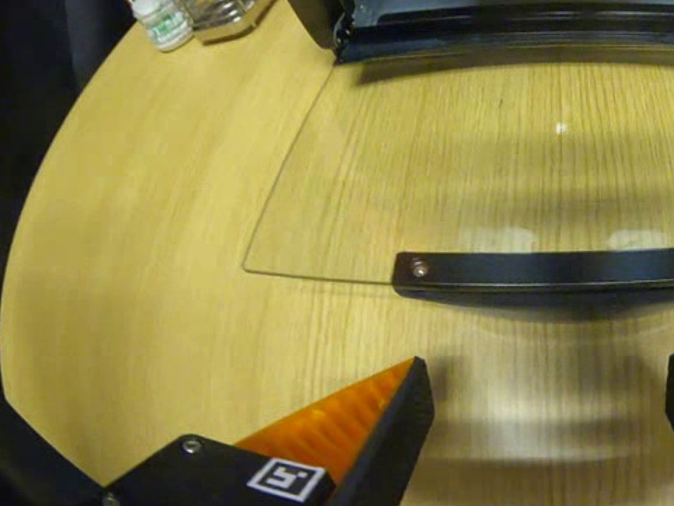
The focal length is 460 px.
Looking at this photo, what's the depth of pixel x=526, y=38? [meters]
0.203 m
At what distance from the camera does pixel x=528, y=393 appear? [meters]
0.160 m
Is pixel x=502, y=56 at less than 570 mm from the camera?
Yes
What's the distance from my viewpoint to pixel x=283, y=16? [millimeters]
359 mm
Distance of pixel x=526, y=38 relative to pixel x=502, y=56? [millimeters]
37 mm
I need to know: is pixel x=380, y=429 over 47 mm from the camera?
Yes
